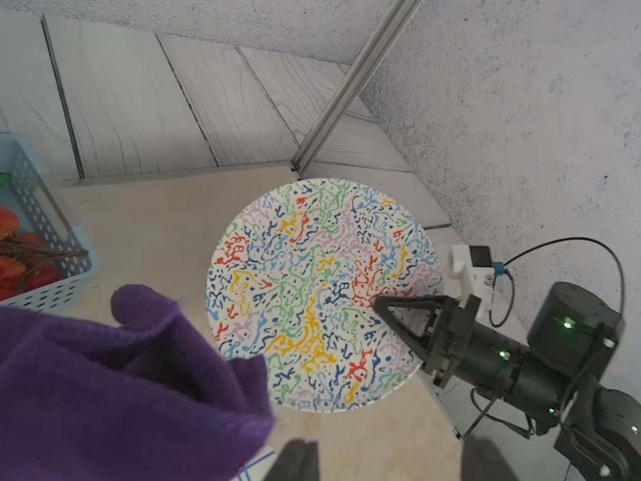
Query: Could you estimate how far the surface at <440, 413> is from the camera, in mm? Tell me briefly.
Result: I'd say 806 millimetres.
Query: Depth-wise, the surface at <199, 88> or the surface at <56, 279>: which comes first? Tell me briefly.
Result: The surface at <56, 279> is closer to the camera.
Query: I want to know how far the surface at <440, 413> is from the surface at <199, 88>. Report lengths in mm. Tell me briefly.
Result: About 687 millimetres, straight-line.
Query: Who is nearer to the camera, the surface at <257, 62> or the surface at <64, 93>? Tell me briefly.
Result: The nearer one is the surface at <64, 93>.
Query: Depth of the surface at <172, 263> from the viewer, in mm? Tell me briefly.
Result: I'd estimate 678 millimetres.
